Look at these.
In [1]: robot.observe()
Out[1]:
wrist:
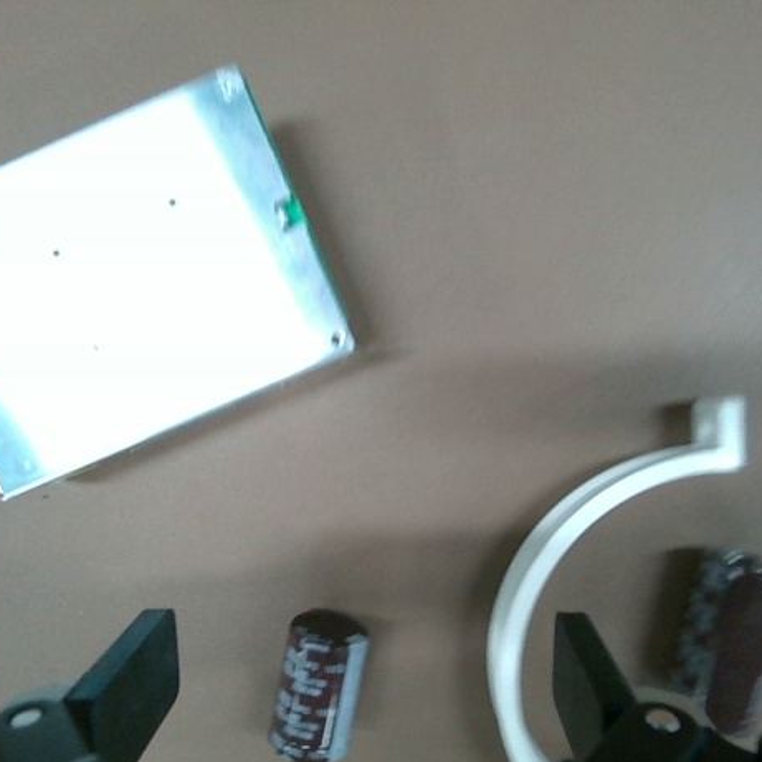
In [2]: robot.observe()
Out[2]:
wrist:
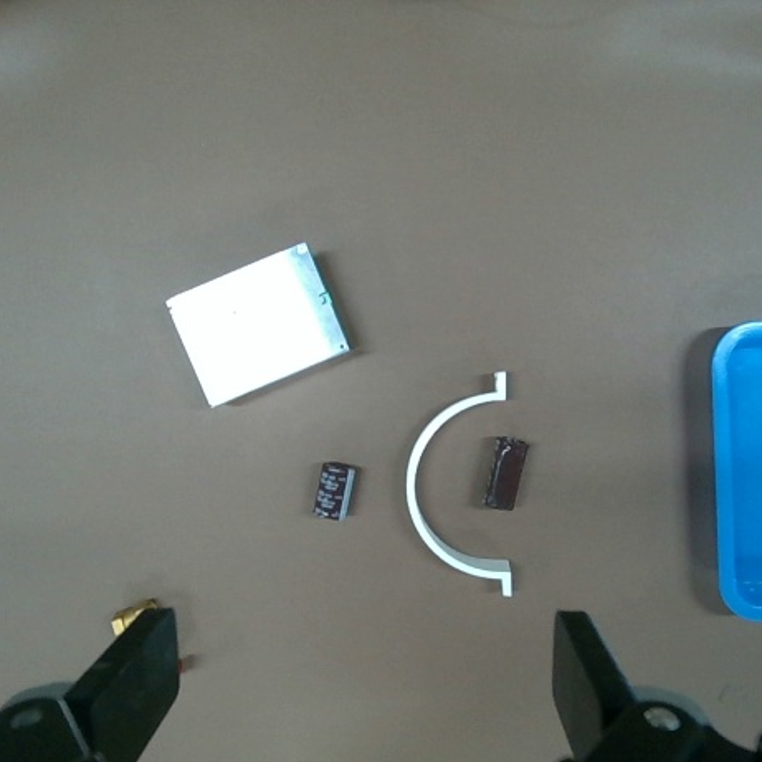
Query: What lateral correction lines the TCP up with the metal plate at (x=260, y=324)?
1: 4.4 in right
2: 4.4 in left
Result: 2: 4.4 in left
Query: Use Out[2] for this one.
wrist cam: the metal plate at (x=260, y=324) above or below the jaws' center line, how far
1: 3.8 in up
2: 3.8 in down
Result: 1: 3.8 in up
